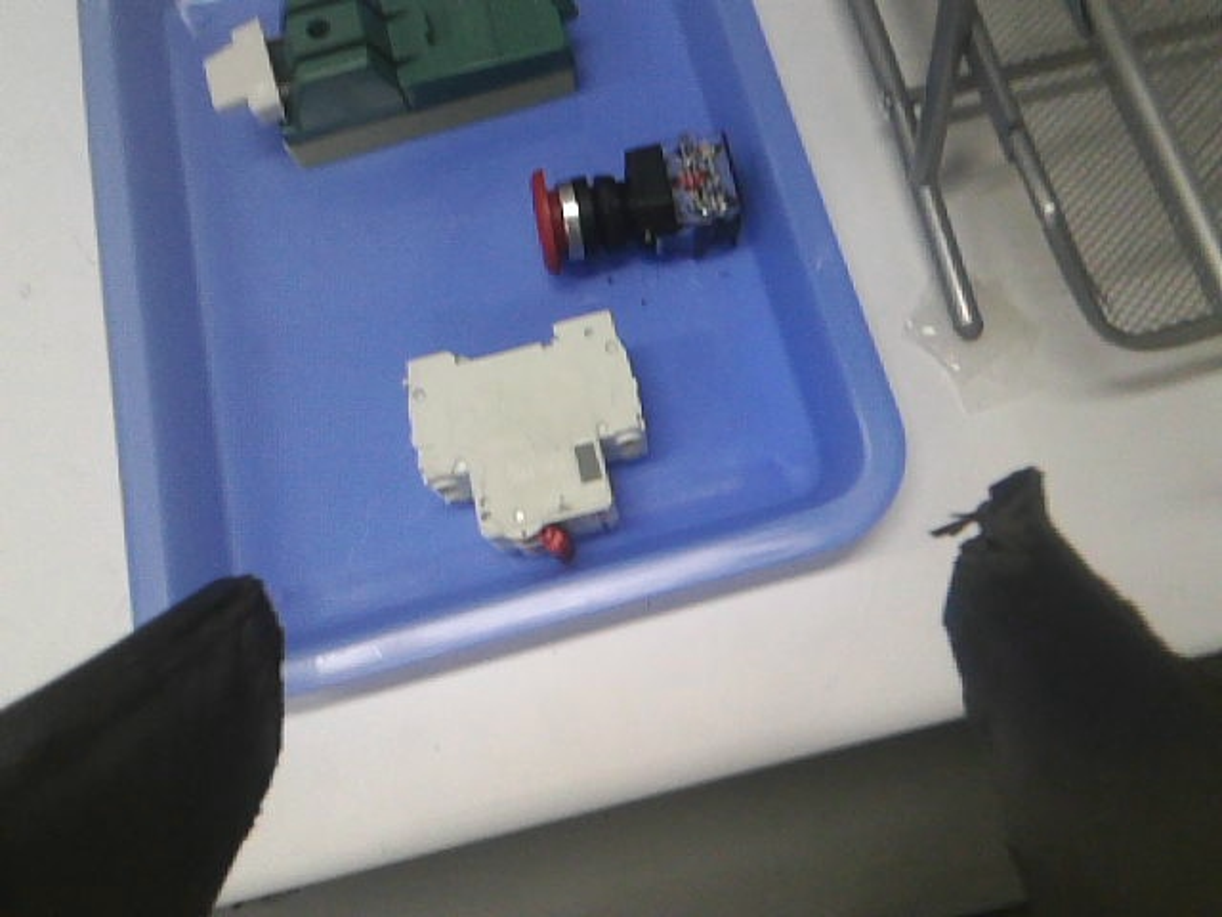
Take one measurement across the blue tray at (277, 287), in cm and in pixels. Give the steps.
True span ≈ 26.3 cm
Edge pixels: (112, 354), (849, 286)
Apparent span = √((849 − 112)² + (354 − 286)²) = 740 px
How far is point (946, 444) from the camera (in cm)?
33.4
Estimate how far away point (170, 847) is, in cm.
8.0
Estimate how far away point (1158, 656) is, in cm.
7.5
